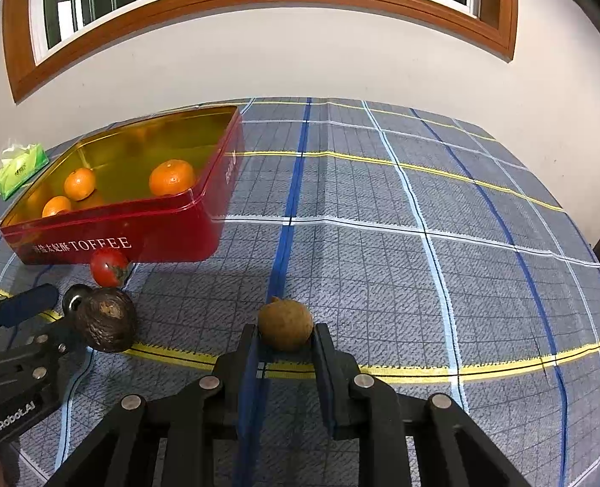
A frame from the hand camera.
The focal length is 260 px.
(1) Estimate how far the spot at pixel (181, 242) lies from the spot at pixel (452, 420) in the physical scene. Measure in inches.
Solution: around 6.3 inches
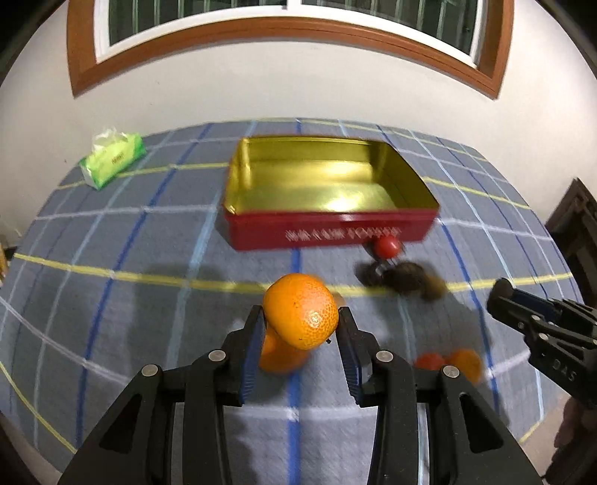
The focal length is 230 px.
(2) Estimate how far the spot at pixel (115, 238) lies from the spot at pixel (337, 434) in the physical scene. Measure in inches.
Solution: around 13.1 inches
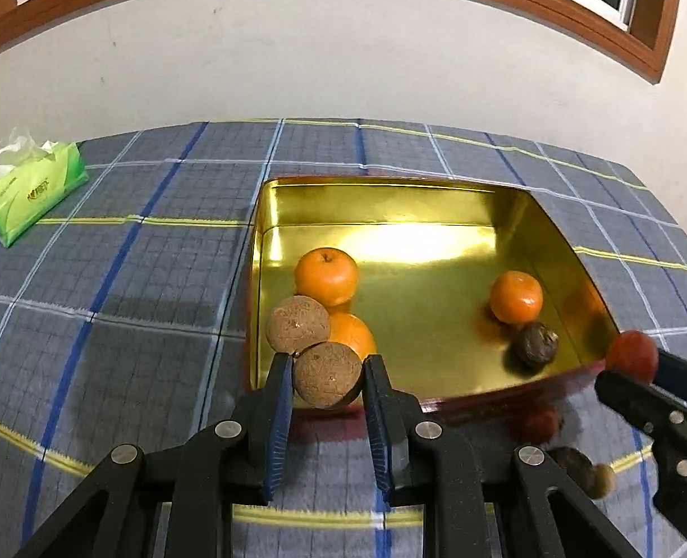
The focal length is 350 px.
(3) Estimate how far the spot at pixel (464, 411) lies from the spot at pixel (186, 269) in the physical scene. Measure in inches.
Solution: around 8.6 inches
